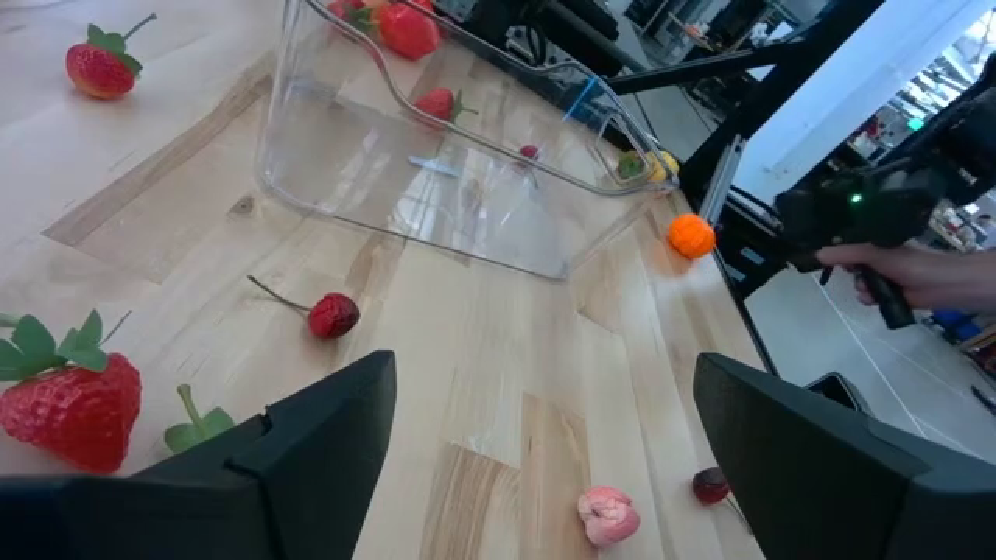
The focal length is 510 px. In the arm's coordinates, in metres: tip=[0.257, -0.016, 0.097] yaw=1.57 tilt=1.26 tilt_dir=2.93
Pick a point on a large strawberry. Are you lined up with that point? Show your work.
Large strawberry: pixel (70, 408)
Where the gripper would land if it went straight down: (378, 530)
Offset right in the image ~ -0.093 m
Offset up in the image ~ 0.008 m
Image right, in the arm's axes = (cos(yaw), sin(yaw)) = (cos(1.57), sin(1.57)) = (0.001, 1.000)
Image up, in the arm's axes = (-sin(yaw), cos(yaw)) = (-1.000, 0.001)
Move = offset right * image right + offset up * image up = -0.093 * (0.001, 1.000) + 0.008 * (-1.000, 0.001) = (-0.008, -0.093) m
Goal = tip + move = (0.257, -0.016) + (-0.008, -0.093) = (0.249, -0.109) m
Length of the move = sqrt((-0.008)**2 + (-0.093)**2) = 0.093 m
Lined up (within 0.02 m)? 0.093 >= 0.02, so no
